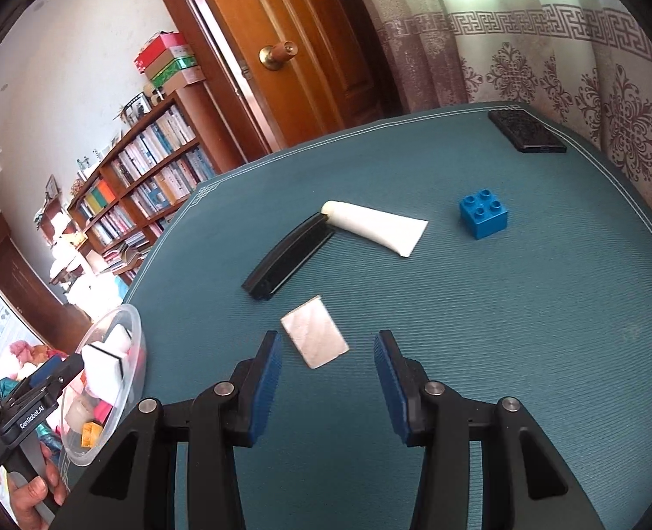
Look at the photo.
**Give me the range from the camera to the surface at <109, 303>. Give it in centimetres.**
193.6

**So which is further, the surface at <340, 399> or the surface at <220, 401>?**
surface at <340, 399>

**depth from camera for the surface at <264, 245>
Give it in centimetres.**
29.6

